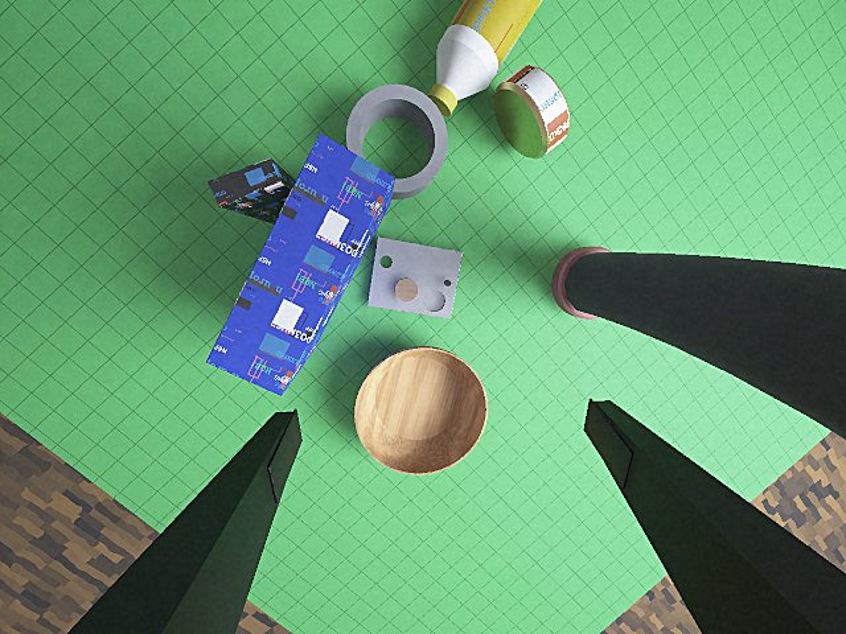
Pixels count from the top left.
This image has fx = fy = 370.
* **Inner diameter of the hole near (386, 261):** 0.015 meters
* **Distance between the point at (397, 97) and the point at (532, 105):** 0.131 meters
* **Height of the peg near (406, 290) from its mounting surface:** 0.006 meters
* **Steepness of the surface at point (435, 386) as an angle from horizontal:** 0°
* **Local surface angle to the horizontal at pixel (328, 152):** 0°
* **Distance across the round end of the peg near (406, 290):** 0.027 meters
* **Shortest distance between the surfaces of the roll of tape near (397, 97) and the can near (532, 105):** 0.063 meters
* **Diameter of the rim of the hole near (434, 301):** 0.027 meters
